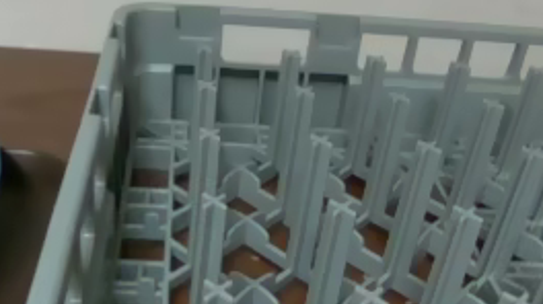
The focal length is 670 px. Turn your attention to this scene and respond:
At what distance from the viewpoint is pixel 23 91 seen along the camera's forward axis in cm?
52.3

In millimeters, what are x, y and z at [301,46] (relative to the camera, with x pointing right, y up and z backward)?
(26, 97, -615)

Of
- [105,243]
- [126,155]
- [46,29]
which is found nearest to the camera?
[105,243]

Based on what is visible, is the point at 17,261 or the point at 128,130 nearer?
the point at 17,261

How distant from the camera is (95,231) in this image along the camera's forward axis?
0.274m

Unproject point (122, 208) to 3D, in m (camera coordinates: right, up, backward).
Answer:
(-0.088, -0.033, -0.386)

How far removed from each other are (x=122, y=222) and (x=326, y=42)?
7.29 inches

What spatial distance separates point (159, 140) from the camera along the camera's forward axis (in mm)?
447

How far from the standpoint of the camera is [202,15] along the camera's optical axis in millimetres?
439

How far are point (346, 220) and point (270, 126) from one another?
0.667ft

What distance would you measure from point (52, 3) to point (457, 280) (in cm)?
43.2

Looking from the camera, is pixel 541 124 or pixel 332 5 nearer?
pixel 541 124

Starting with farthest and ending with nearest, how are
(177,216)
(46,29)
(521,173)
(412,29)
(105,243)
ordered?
1. (46,29)
2. (412,29)
3. (177,216)
4. (521,173)
5. (105,243)

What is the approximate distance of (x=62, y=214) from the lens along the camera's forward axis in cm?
23.2

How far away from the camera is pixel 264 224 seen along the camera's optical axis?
1.286 feet

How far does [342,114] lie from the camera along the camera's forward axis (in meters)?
0.472

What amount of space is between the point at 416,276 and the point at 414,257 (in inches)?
0.56

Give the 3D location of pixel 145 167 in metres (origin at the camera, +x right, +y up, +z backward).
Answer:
(-0.084, -0.010, -0.435)

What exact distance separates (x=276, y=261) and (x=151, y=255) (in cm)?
6.9

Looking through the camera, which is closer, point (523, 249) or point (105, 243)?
point (105, 243)

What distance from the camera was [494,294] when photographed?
367 millimetres

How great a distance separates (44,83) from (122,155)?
184 mm

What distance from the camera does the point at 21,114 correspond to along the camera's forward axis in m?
0.489
